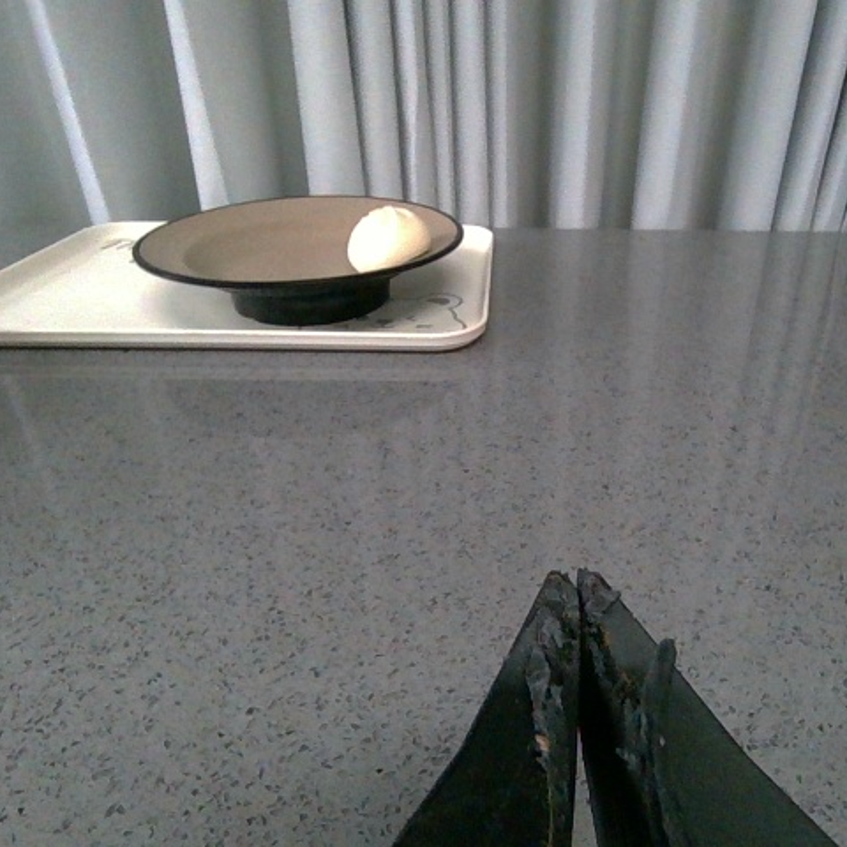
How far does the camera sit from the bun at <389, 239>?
~46.5 cm.
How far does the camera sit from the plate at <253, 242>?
~56.1 cm.
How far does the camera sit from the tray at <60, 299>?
~52.2 cm.
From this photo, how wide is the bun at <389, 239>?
~5.5 cm.
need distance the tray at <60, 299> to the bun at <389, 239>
~26.3 cm.
